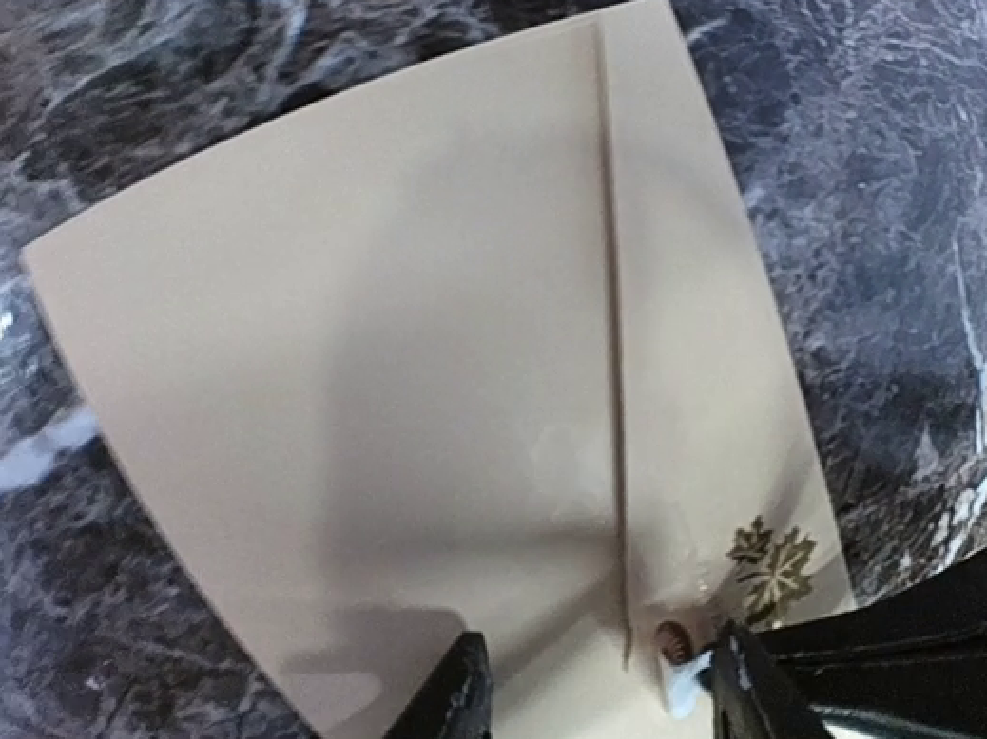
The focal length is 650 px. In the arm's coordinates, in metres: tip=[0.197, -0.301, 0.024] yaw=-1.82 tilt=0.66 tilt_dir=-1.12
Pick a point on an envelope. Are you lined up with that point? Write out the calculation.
Envelope: pixel (428, 361)
Spot straight below the gripper: (567, 628)
Offset right in the picture ≈ -0.021 m
Offset up in the picture ≈ 0.047 m
Picture right, in the arm's axes = (cos(yaw), sin(yaw)) = (cos(-1.82), sin(-1.82)) = (-0.247, -0.969)
Picture up, in the arm's axes = (-sin(yaw), cos(yaw)) = (0.969, -0.247)
Move = offset right * picture right + offset up * picture up = -0.021 * (-0.247, -0.969) + 0.047 * (0.969, -0.247) = (0.051, 0.009) m
Goal = tip + move = (0.197, -0.301) + (0.051, 0.009) = (0.248, -0.292) m
Length of the move = sqrt(0.051^2 + 0.009^2) = 0.052 m
Lined up (within 0.02 m)? 0.052 >= 0.02, so no
